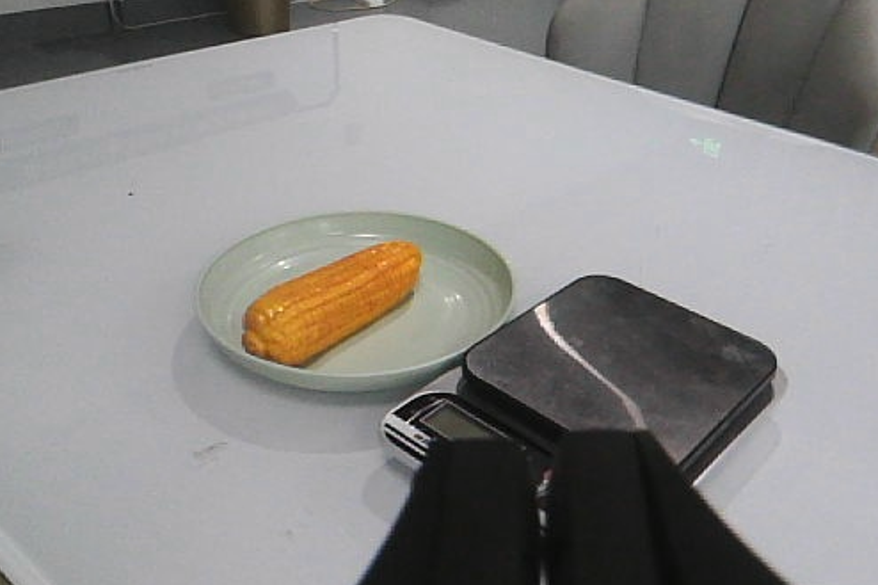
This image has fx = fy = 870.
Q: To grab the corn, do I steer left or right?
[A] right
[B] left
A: [B] left
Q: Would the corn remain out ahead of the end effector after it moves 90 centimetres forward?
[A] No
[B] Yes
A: [A] No
